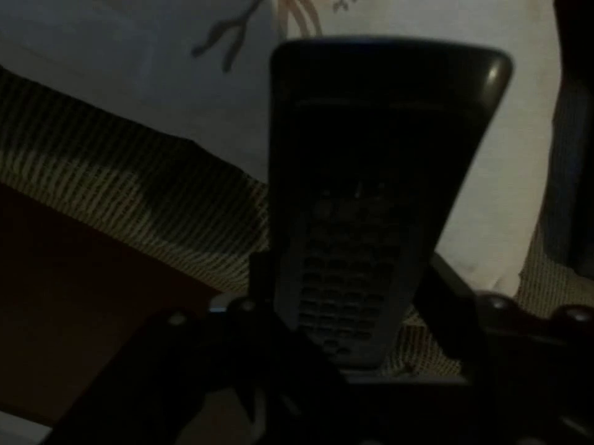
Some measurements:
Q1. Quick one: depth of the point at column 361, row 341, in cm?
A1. The point at column 361, row 341 has a depth from the camera of 17 cm.

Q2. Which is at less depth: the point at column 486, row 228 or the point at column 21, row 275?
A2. Comparing the point at column 486, row 228 with the point at column 21, row 275, the nearer to the camera is the point at column 486, row 228.

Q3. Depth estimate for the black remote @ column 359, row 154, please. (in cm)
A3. From where the picture was taken, the black remote @ column 359, row 154 is about 11 cm away.

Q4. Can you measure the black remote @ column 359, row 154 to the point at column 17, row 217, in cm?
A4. The Euclidean distance from the black remote @ column 359, row 154 to the point at column 17, row 217 measures 48 cm.

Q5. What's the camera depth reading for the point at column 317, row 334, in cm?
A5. In this image, the depth of the point at column 317, row 334 is roughly 17 cm.

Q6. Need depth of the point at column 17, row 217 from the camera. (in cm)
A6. Measured from the camera, the point at column 17, row 217 is 47 cm away.

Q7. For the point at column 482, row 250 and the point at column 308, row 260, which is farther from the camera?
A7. Given the point at column 482, row 250 and the point at column 308, row 260, the farther one from the lens is the point at column 482, row 250.

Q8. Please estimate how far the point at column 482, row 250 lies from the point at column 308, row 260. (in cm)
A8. The distance of the point at column 482, row 250 from the point at column 308, row 260 is about 13 cm.

